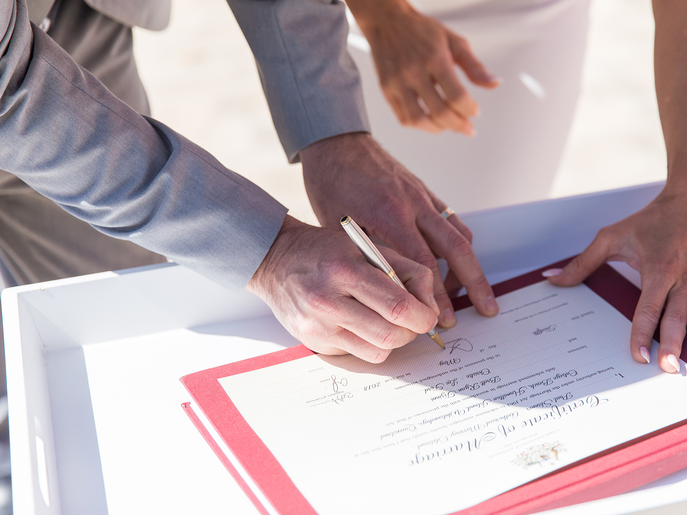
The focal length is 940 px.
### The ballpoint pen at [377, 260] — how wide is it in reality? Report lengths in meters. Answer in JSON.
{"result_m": 0.010}

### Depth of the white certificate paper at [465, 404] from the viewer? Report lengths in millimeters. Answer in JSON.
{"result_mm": 611}

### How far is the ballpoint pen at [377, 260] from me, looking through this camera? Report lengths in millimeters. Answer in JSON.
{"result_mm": 649}

